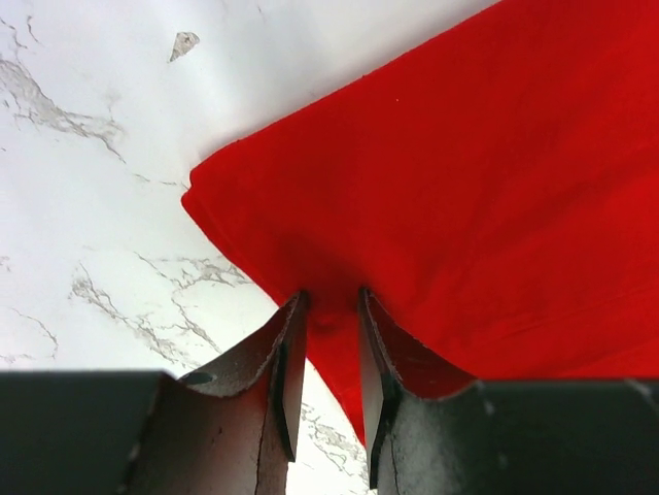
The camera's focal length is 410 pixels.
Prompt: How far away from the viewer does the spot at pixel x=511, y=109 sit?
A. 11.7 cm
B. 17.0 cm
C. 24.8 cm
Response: A. 11.7 cm

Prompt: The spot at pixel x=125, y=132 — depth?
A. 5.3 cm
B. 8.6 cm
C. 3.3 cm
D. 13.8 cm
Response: D. 13.8 cm

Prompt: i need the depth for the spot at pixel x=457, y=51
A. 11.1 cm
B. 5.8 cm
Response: A. 11.1 cm

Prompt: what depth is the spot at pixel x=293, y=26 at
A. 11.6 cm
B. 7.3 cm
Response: A. 11.6 cm

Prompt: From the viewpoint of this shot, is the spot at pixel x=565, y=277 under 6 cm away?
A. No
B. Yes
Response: A. No

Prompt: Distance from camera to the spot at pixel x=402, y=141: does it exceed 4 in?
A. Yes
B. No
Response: A. Yes

